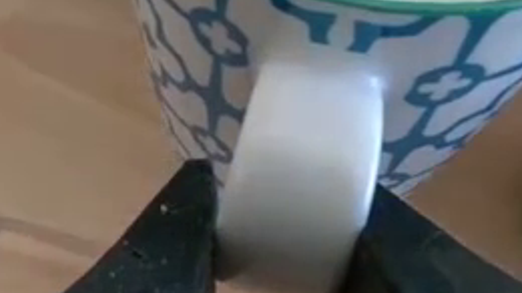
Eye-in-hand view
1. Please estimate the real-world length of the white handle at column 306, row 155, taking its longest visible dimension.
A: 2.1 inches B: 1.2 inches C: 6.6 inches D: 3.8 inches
B: 1.2 inches
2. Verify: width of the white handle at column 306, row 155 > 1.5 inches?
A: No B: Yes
A: No
